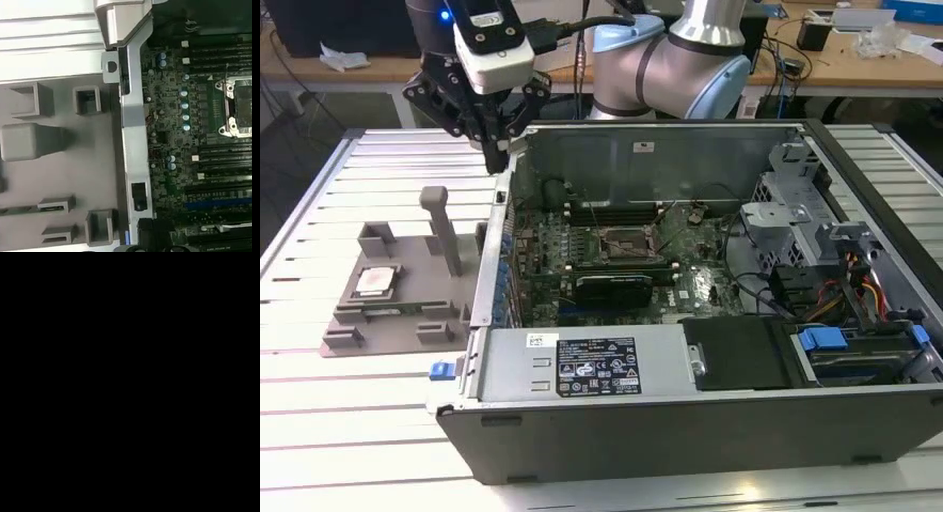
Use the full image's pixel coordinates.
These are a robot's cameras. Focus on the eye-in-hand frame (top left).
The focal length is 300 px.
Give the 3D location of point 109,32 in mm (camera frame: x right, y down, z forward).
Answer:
(-12, -71, 221)

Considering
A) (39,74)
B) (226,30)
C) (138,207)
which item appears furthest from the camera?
(39,74)

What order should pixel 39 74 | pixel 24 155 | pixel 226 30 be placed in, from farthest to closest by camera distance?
pixel 39 74, pixel 226 30, pixel 24 155

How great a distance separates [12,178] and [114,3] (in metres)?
0.260

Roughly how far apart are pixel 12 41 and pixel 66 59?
0.074 m

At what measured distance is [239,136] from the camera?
1.169 ft

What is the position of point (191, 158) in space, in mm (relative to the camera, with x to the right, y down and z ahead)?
(79, 39, 354)

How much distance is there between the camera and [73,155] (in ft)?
1.217

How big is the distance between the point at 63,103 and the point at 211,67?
0.621 feet

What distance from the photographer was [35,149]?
0.234 m

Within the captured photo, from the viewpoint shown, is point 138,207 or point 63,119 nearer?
point 138,207

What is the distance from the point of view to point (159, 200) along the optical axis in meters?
0.358

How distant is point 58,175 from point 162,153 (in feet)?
0.433

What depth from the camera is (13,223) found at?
1.217 ft

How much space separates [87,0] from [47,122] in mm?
166

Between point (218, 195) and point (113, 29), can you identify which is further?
point (218, 195)

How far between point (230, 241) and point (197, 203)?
0.062 m

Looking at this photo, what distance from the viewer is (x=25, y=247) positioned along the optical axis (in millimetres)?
371

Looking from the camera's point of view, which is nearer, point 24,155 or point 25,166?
point 24,155

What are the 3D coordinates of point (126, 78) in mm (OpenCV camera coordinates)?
(0, -36, 225)

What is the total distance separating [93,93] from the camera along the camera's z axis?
346 millimetres

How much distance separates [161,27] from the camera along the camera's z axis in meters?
0.322

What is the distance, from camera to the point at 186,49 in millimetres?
345
